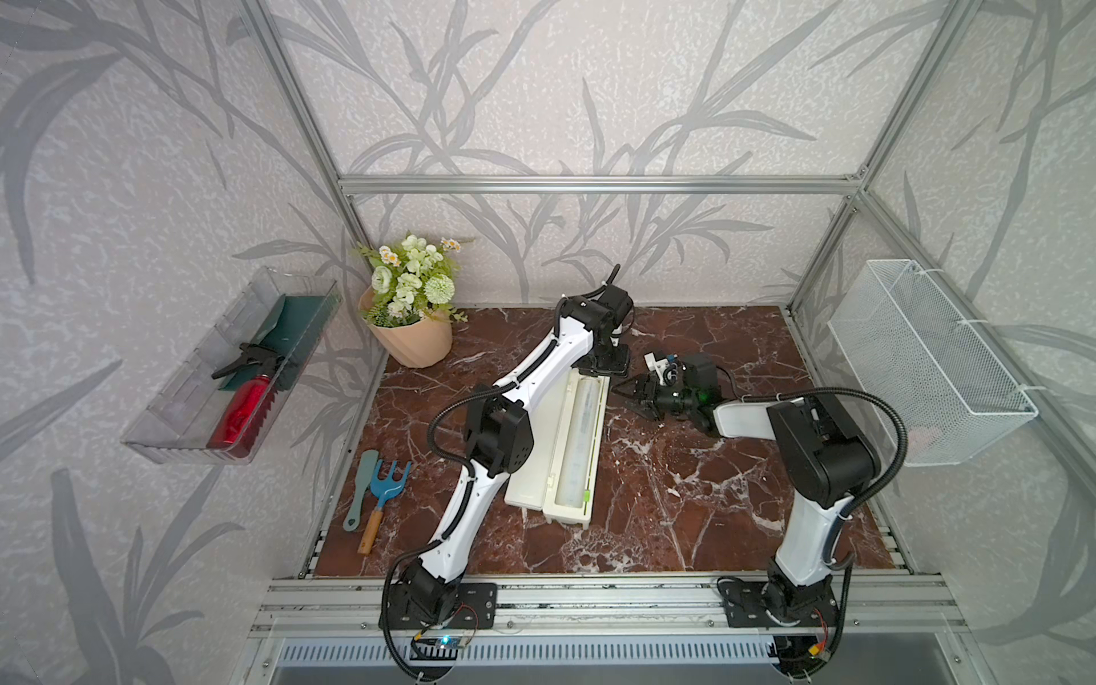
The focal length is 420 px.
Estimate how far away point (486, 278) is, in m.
1.203
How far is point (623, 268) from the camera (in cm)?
117.8
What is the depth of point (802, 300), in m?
1.229
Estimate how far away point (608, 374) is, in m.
0.847
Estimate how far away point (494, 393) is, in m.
0.607
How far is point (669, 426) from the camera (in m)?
0.990
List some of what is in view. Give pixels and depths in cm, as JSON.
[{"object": "terracotta flower pot", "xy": [432, 338], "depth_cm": 96.5}]
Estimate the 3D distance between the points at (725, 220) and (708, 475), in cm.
62.5
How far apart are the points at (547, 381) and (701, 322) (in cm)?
71.3
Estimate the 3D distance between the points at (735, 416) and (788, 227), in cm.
62.2
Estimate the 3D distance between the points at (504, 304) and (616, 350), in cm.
53.2
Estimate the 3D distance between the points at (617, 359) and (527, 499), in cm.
32.0
